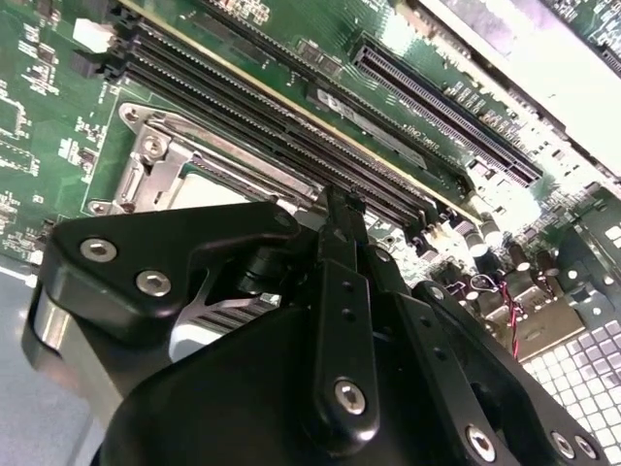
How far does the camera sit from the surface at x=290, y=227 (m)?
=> ~0.111 m.
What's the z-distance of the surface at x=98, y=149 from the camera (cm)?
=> ~15.9 cm.
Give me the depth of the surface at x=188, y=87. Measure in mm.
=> ~139 mm.
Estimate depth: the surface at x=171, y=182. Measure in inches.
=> ~6.3 in.
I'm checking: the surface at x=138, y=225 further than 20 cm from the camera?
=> No.
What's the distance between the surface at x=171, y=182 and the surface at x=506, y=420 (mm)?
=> ~142 mm.
